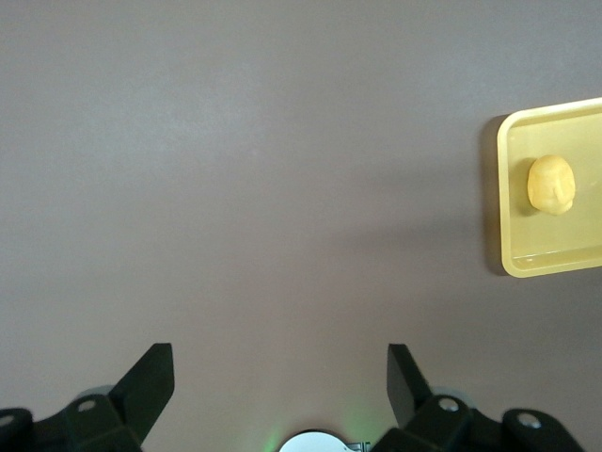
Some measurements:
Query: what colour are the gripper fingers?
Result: Black
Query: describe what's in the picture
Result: A yellow tray holding a small rounded yellow object sits at the right of a plain greyish surface, with two black gripper fingers at the bottom.
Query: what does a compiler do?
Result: It translates source code into a form a machine can run, such as machine code.
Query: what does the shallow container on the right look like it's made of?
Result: It looks like it's made of smooth plastic.
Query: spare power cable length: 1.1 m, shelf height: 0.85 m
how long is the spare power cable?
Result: 1.1 m
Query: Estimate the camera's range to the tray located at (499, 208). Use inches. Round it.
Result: 22 inches
